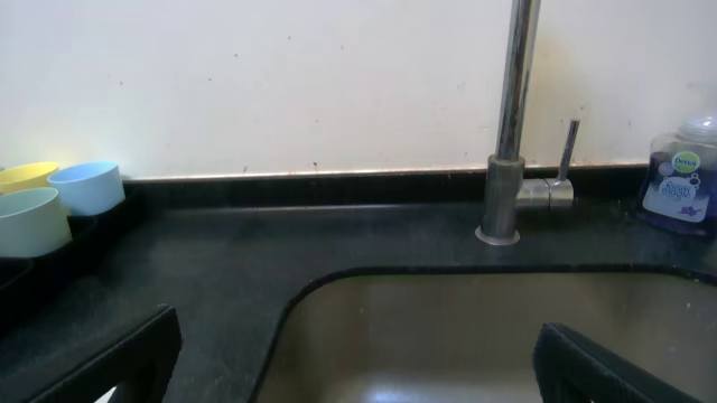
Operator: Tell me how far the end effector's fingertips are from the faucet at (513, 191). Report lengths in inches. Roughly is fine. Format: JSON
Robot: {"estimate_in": 13}
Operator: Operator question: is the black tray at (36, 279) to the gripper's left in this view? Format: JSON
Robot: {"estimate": true}
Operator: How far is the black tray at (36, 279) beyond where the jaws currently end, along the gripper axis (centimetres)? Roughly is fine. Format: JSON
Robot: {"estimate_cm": 20}
